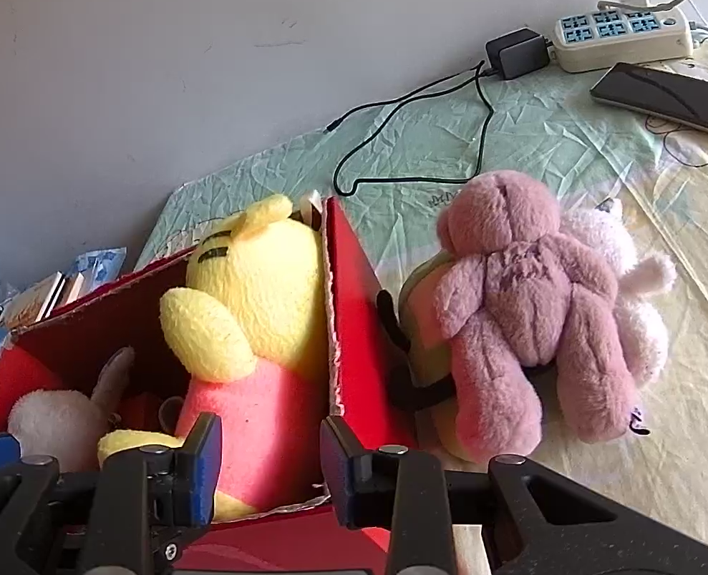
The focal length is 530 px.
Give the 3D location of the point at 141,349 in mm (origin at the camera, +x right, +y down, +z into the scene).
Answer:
(-161, 47, 383)

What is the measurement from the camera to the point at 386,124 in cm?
60.4

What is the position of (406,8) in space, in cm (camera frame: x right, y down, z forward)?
(7.4, -34.0, 59.4)

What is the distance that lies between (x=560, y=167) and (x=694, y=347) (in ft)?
0.71

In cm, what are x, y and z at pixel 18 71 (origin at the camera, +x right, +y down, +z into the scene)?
(-47.7, -32.4, 62.2)

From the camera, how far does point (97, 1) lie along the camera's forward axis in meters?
0.57

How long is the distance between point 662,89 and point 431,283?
0.35 m

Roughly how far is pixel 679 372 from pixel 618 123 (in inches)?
10.91

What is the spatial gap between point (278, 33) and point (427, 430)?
0.52m

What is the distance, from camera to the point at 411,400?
0.898 ft

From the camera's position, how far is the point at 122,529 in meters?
0.06

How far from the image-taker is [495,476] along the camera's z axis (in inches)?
3.43

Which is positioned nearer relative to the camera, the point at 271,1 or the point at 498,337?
the point at 498,337

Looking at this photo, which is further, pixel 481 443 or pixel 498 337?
pixel 498 337

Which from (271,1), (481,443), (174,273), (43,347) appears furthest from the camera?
(271,1)

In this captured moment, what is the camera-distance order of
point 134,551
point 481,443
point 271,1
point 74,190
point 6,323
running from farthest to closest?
point 74,190 → point 6,323 → point 271,1 → point 481,443 → point 134,551

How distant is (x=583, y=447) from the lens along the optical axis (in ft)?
0.91

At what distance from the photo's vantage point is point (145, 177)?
0.76 metres

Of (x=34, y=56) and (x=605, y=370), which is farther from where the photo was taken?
(x=34, y=56)

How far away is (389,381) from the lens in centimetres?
28.3

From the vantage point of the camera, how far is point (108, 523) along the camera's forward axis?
0.06 meters

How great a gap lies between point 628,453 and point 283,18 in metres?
0.59

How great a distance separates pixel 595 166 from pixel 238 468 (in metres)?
0.39
